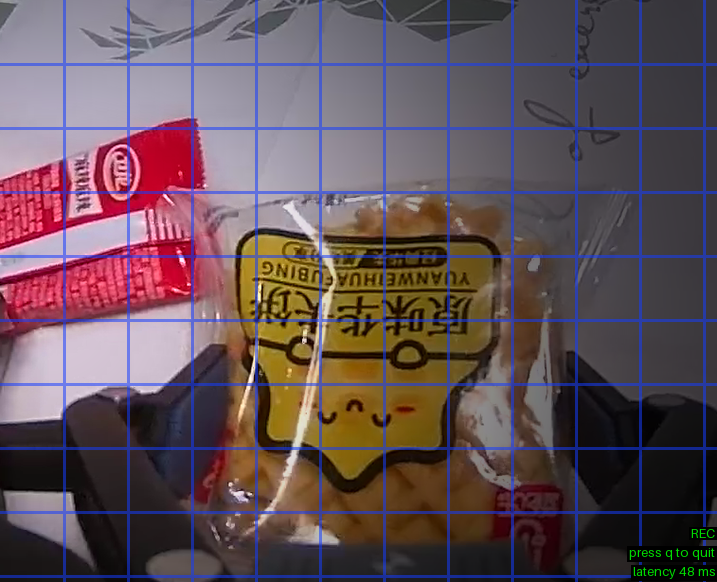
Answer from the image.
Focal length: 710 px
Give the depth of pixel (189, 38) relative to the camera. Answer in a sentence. It's about 24.2 cm away.
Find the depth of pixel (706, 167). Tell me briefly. About 20.6 cm.
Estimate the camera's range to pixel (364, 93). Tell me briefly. Estimated at 22.6 cm.
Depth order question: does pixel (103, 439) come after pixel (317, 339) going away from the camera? No.
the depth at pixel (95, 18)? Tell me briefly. Around 25.2 cm.
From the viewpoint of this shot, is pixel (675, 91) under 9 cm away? No.
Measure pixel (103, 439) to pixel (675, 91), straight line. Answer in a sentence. It's about 21.0 cm.
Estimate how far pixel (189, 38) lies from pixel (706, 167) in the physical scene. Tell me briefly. roughly 18.5 cm
